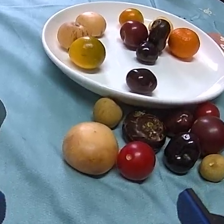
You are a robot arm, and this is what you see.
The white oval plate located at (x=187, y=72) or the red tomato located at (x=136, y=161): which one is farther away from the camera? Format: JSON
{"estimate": "white oval plate"}
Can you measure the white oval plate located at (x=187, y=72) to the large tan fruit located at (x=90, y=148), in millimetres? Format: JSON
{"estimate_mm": 201}
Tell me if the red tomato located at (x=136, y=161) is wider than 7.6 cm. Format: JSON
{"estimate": false}
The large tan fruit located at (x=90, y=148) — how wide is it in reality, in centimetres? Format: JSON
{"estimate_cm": 4.4}
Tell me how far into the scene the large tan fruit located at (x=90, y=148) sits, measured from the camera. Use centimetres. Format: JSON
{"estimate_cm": 18.0}
